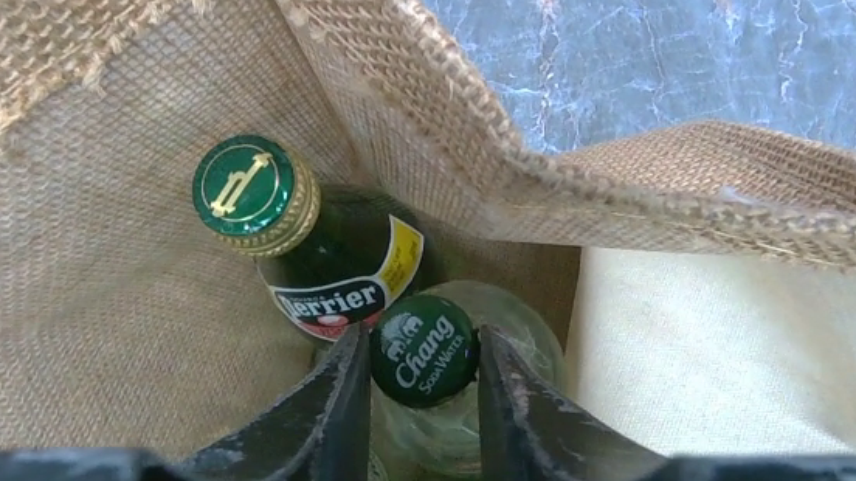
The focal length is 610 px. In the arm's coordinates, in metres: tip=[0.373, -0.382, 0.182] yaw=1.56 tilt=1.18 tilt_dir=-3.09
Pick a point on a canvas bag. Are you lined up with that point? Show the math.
Canvas bag: pixel (120, 28)
Going straight down, the gripper lands at: (424, 337)
Offset right in the picture ≈ -0.033 m
Offset up in the picture ≈ 0.035 m
Picture right, in the arm's axes = (cos(yaw), sin(yaw)) = (cos(1.56), sin(1.56)) = (0.011, 1.000)
Picture up, in the arm's axes = (-sin(yaw), cos(yaw)) = (-1.000, 0.011)
Move = offset right × picture right + offset up × picture up = -0.033 × (0.011, 1.000) + 0.035 × (-1.000, 0.011) = (-0.035, -0.033) m
New position = tip + move = (0.373, -0.382) + (-0.035, -0.033) = (0.338, -0.415) m
Length of the move = √((-0.035)² + (-0.033)²) = 0.048 m
Lined up (within 0.02 m)? 0.048 ≥ 0.02, so no
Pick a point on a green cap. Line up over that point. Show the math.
Green cap: pixel (422, 342)
Going straight down, the gripper lands at: (424, 337)
Offset right in the picture ≈ 0.002 m
Offset up in the picture ≈ -0.003 m
Picture right, in the arm's axes = (cos(yaw), sin(yaw)) = (cos(1.56), sin(1.56)) = (0.011, 1.000)
Picture up, in the arm's axes = (-sin(yaw), cos(yaw)) = (-1.000, 0.011)
Move = offset right × picture right + offset up × picture up = 0.002 × (0.011, 1.000) + (-0.003) × (-1.000, 0.011) = (0.003, 0.002) m
New position = tip + move = (0.373, -0.382) + (0.003, 0.002) = (0.376, -0.380) m
Length of the move = √(0.003² + 0.002²) = 0.004 m
Lined up to begin with (within 0.02 m)? 0.004 < 0.02, so yes
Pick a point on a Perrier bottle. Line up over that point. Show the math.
Perrier bottle: pixel (340, 252)
Going straight down, the gripper lands at: (424, 337)
Offset right in the picture ≈ -0.028 m
Offset up in the picture ≈ 0.030 m
Picture right, in the arm's axes = (cos(yaw), sin(yaw)) = (cos(1.56), sin(1.56)) = (0.011, 1.000)
Picture up, in the arm's axes = (-sin(yaw), cos(yaw)) = (-1.000, 0.011)
Move = offset right × picture right + offset up × picture up = -0.028 × (0.011, 1.000) + 0.030 × (-1.000, 0.011) = (-0.030, -0.028) m
New position = tip + move = (0.373, -0.382) + (-0.030, -0.028) = (0.343, -0.410) m
Length of the move = √((-0.030)² + (-0.028)²) = 0.041 m
Lined up to begin with (within 0.02 m)? 0.041 ≥ 0.02, so no
